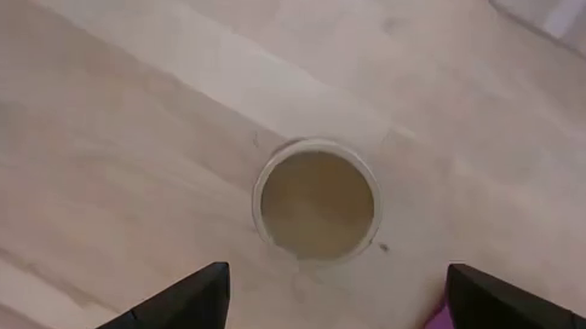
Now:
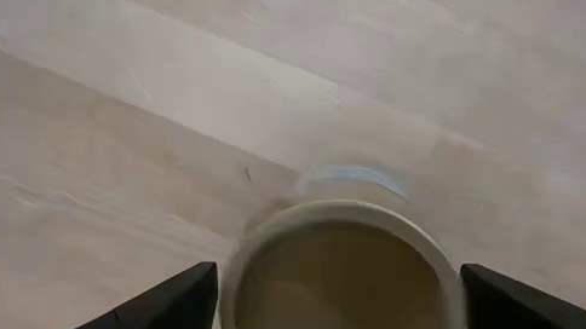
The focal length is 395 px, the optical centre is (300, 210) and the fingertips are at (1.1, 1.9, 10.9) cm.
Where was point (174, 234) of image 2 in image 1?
[196, 179]
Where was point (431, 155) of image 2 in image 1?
[383, 140]
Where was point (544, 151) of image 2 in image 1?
[456, 146]
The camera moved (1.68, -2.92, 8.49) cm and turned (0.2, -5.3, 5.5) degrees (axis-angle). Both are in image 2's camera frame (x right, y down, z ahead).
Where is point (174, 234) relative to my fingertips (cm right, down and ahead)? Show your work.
Match in image 1: (196, 179)
Lens distortion: small
Corrected for the turn = (196, 179) rotated by (-0.2, 5.3, -5.5) degrees = (232, 189)
Shift in x = 232 − 174 = 58 px
Pixels from centre = 232 − 300 = -68 px
Depth = (focal length × move right − pixels from centre × move ahead) ÷ shift = (395 × 1.68 − (-68) × 8.49) ÷ 58 = (663.6 − (-577.32)) ÷ 58 = 1240.92 ÷ 58 = 21.4 cm
Right of the camera = (x − centre x) × depth ÷ focal length = (174 − 300) × 21.4 ÷ 395 = -6.8 cm
Down from the camera = (y − centre y) × depth ÷ focal length = (234 − 210) × 21.4 ÷ 395 = 1.3 cm
Offset = (right, down, depth) − fingertips = (-6.8, 1.3, 21.4) − (1.1, 1.9, 10.9) = (-7.9, -0.6, 10.5) cm
Is that point where the fingertips would close? no
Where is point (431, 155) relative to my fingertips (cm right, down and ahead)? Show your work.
Match in image 1: (383, 140)
Lens distortion: small
Corrected for the turn = (383, 140) rotated by (-0.2, 5.3, -5.5) degrees = (415, 130)
Shift in y = 130 − 155 = -25 px
Pixels from centre = 130 − 210 = -80 px
Depth = (focal length × move down − pixels from centre × move ahead) ÷ shift = (395 × (-2.92) − (-80) × 8.49) ÷ (-25) = (-1153.4 − (-679.2)) ÷ (-25) = -474.2 ÷ (-25) = 19.0 cm
Right of the camera = (x − centre x) × depth ÷ focal length = (431 − 300) × 19.0 ÷ 395 = 6.3 cm
Down from the camera = (y − centre y) × depth ÷ focal length = (155 − 210) × 19.0 ÷ 395 = -2.6 cm
Offset = (right, down, depth) − fingertips = (6.3, -2.6, 19.0) − (1.1, 1.9, 10.9) = (5.2, -4.5, 8.1) cm
Is that point where the fingertips would close? no
